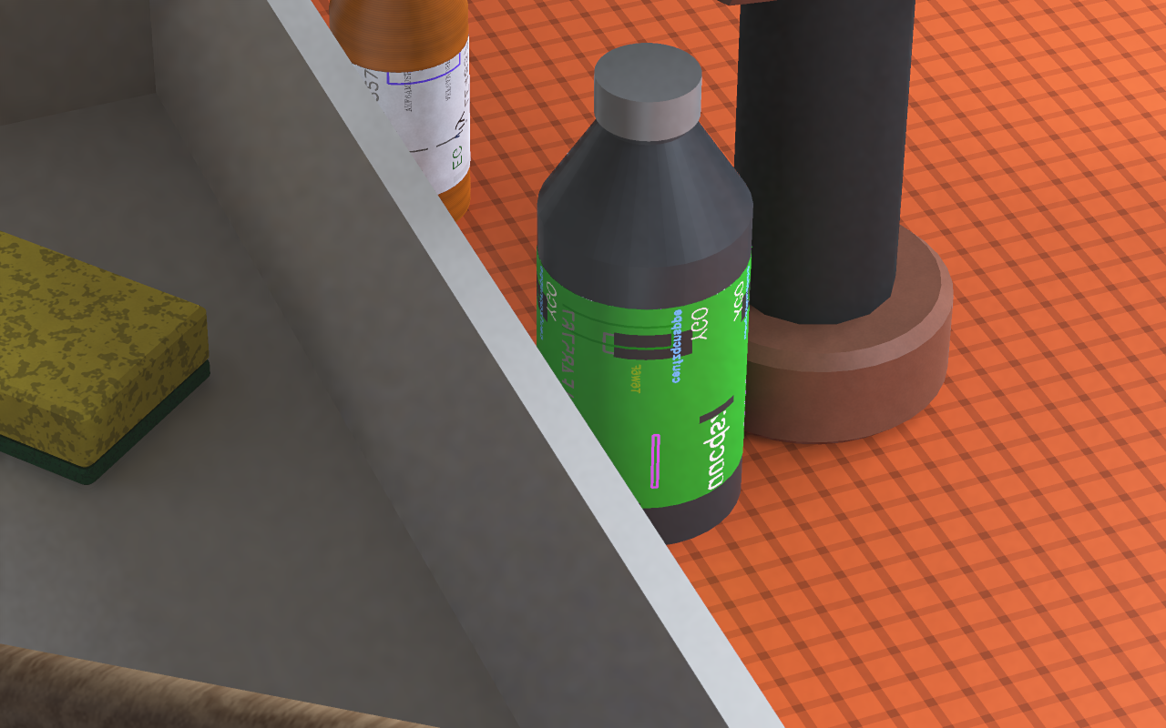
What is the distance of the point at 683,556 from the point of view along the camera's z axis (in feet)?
3.73

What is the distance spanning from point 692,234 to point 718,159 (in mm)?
25

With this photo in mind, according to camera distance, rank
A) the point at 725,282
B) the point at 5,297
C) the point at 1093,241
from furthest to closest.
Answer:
the point at 1093,241 > the point at 5,297 > the point at 725,282

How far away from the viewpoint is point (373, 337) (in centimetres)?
112.8

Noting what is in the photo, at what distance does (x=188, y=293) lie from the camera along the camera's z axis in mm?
1234

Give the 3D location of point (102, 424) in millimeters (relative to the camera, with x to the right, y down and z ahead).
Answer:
(-143, 18, 1150)

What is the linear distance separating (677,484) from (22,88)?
1.001 ft

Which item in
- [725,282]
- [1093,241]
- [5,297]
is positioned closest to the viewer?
[725,282]

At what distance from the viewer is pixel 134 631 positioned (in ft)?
3.63

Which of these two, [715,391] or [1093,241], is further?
[1093,241]

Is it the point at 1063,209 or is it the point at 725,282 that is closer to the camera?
the point at 725,282

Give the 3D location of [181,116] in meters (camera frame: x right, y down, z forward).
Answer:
(-0.134, -0.083, 1.296)

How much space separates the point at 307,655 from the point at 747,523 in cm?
14.2

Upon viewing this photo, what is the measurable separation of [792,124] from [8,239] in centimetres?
25.6

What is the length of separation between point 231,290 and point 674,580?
1.072 ft

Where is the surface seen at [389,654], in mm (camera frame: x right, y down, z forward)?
(-55, 83, 1099)

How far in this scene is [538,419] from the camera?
99.7 cm

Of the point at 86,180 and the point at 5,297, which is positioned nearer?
the point at 5,297

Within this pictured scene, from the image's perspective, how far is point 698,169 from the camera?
108.2 centimetres

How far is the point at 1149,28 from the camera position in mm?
1367

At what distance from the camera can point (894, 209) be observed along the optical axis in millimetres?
1160

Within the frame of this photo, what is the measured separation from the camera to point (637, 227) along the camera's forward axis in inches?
42.43

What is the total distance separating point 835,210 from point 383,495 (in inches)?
6.26
